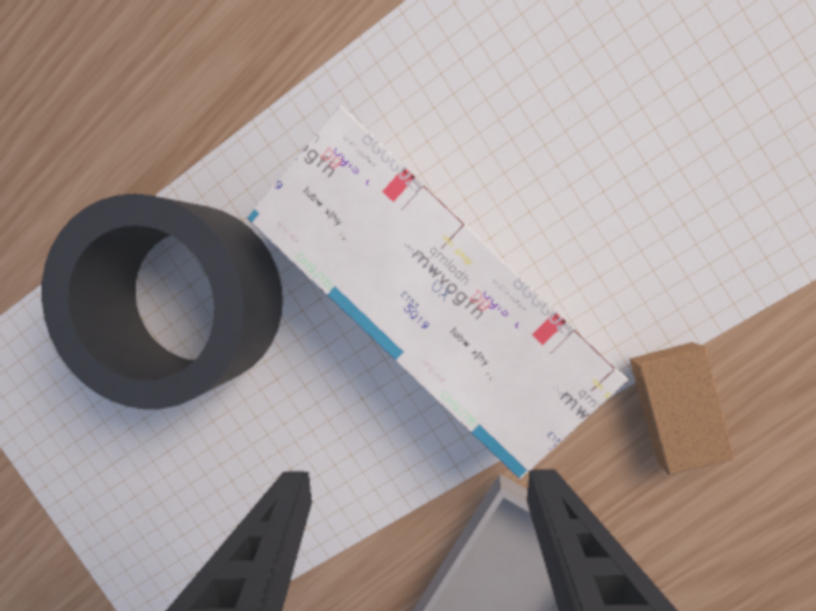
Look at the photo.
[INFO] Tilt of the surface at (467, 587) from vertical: 90°
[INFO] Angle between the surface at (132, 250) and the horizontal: 90°
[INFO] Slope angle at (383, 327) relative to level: 0°
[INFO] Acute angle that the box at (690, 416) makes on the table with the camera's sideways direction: 73°
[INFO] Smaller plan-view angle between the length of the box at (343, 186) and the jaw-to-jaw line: 44°
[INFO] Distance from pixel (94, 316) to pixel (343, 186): 15 centimeters
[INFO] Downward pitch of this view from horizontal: 80°
